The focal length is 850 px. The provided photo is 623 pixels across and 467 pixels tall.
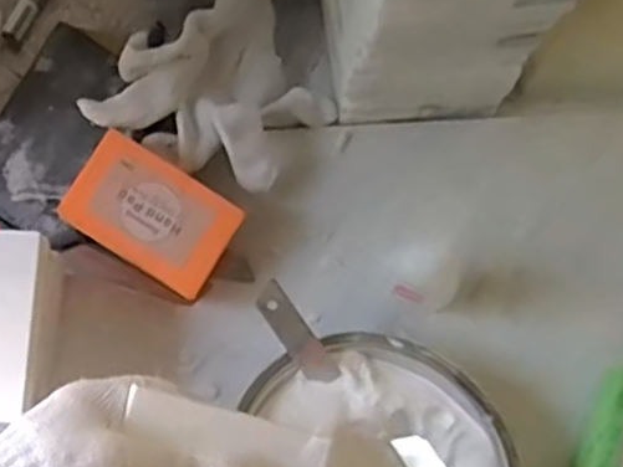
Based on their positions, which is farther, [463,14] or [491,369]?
[491,369]

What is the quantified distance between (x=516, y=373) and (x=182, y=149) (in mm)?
236

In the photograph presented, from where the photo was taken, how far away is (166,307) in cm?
51.3

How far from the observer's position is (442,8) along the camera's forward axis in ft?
1.43

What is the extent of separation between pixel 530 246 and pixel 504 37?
0.13m

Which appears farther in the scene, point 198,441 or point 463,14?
point 463,14

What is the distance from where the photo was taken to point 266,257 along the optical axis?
0.53 m

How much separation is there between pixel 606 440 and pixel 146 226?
27.4 centimetres

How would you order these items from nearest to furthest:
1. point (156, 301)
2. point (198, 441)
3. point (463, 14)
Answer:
point (198, 441)
point (463, 14)
point (156, 301)

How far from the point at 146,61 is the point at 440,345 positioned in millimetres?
244

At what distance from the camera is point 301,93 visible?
1.786 feet

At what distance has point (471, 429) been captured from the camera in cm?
47.2

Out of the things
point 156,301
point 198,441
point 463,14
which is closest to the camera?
point 198,441

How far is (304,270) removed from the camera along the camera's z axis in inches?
20.69

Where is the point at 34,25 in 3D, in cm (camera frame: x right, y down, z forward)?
(-19.4, -14.6, 57.3)

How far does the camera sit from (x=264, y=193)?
0.53 metres

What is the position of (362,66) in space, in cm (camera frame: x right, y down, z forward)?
(2.7, -9.5, 49.3)

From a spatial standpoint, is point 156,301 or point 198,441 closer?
point 198,441

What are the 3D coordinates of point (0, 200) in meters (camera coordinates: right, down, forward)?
(-0.193, -0.020, 0.507)

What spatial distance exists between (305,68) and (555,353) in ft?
0.79

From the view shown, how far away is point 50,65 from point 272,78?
0.15 metres

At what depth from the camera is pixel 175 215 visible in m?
0.48

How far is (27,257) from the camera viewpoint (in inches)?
17.01
